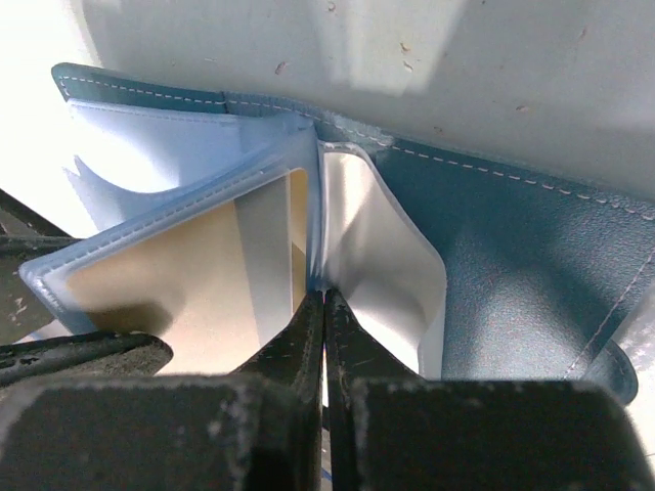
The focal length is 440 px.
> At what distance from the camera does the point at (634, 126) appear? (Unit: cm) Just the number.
7.3
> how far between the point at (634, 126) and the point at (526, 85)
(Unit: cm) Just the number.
1.9
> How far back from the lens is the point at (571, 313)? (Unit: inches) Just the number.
3.9
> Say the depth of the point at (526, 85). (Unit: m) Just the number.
0.078
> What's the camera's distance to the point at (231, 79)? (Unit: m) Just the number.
0.112
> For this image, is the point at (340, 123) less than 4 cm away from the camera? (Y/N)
N.
